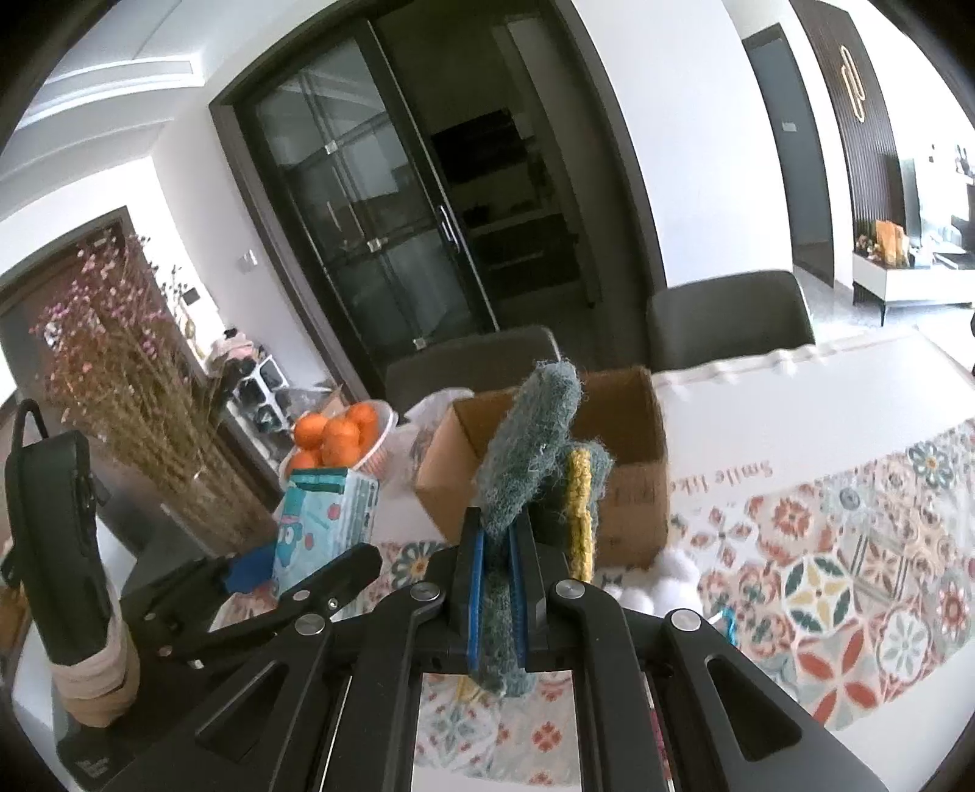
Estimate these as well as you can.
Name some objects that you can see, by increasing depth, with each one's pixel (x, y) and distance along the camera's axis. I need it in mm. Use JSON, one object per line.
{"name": "blue tissue pack", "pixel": [325, 512], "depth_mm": 152}
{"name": "white plush toy", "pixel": [674, 577], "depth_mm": 296}
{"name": "brown cardboard box", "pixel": [620, 409], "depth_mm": 412}
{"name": "orange fruit", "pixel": [336, 451], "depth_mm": 560}
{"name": "orange fruit", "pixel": [303, 459], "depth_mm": 565}
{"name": "gray chair", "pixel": [761, 312], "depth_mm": 576}
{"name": "white plastic bag", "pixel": [425, 417], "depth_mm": 583}
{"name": "white fruit basket", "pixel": [374, 463], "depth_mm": 603}
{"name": "orange fruit", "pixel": [345, 428], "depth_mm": 618}
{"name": "orange fruit", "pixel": [308, 430], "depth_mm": 676}
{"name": "orange fruit", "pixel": [370, 434], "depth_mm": 684}
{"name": "gray chair", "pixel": [502, 359], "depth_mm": 690}
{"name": "orange fruit", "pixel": [364, 414], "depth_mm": 708}

